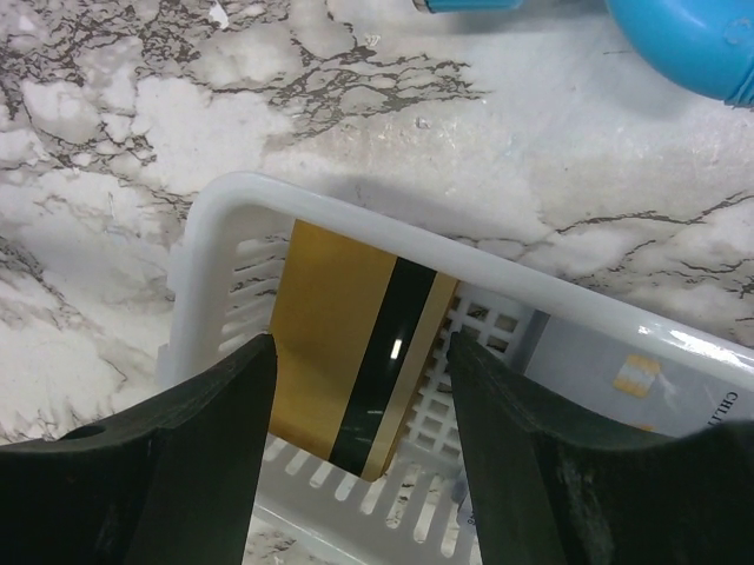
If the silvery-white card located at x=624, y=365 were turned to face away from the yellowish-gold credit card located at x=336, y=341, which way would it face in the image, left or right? right
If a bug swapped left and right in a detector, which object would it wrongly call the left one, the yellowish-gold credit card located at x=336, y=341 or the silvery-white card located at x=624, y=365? the silvery-white card
